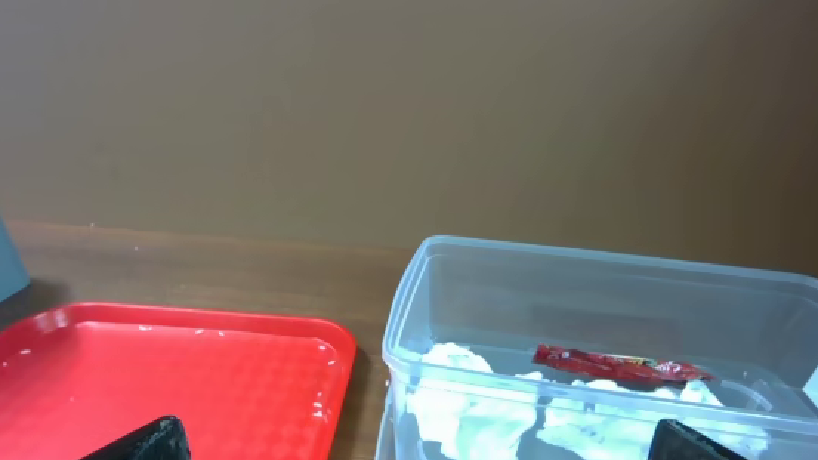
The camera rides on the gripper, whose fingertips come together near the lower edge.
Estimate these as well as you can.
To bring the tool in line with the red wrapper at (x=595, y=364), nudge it right.
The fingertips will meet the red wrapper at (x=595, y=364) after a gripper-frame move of 14.1 cm to the right, 16.4 cm down and 24.9 cm forward.
